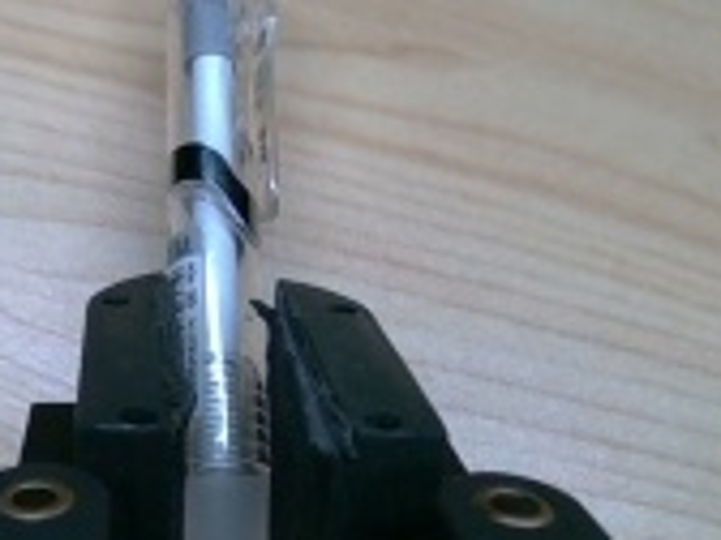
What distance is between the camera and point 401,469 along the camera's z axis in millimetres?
77

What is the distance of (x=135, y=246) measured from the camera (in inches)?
5.41

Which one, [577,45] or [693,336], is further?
[577,45]

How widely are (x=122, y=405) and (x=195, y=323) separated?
0.021m

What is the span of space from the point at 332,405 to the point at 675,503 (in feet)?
0.255

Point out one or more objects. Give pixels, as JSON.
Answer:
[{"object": "clear pen", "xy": [221, 182]}]

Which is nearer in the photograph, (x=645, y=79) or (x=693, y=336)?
(x=693, y=336)

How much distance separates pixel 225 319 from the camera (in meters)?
0.097

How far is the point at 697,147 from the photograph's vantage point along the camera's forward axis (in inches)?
6.87

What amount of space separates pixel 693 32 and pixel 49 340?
12.9cm

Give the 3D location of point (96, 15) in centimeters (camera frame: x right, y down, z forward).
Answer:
(-4.5, -4.4, 15.6)

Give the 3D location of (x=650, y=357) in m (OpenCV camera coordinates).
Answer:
(0.042, 0.014, 0.152)

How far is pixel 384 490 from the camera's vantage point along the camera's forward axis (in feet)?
0.252

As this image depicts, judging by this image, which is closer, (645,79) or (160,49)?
(160,49)

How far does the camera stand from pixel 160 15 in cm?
16.0

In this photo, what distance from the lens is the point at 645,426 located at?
14.6 cm

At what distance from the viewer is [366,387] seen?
84 mm
